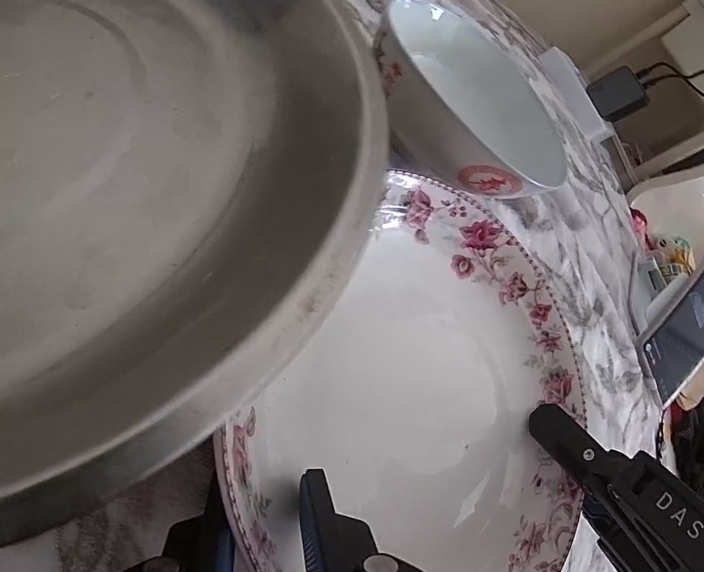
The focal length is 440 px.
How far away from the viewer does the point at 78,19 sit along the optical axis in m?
0.114

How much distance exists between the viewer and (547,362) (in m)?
0.201

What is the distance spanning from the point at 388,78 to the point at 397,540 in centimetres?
17.6

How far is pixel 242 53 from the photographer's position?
134mm

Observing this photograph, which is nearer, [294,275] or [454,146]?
[294,275]

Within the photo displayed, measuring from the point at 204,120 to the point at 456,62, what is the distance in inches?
6.33

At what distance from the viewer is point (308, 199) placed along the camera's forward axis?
0.104 m

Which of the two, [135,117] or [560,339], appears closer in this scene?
[135,117]

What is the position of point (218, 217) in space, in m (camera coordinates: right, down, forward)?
(-0.035, -0.019, 0.113)

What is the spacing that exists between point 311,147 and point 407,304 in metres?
0.078

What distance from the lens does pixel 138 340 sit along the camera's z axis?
88 mm

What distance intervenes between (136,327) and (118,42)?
10.2 cm

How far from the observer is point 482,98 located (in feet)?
0.754

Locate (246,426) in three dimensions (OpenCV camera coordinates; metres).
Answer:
(-0.028, 0.038, 0.114)

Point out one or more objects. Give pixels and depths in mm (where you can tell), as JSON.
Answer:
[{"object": "steel basin", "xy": [6, 214]}, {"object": "floral plate", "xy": [417, 380], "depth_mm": 164}]

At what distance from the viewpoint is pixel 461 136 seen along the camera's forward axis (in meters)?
0.159

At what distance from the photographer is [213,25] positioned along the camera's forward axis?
0.133 meters

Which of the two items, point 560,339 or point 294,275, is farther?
point 560,339
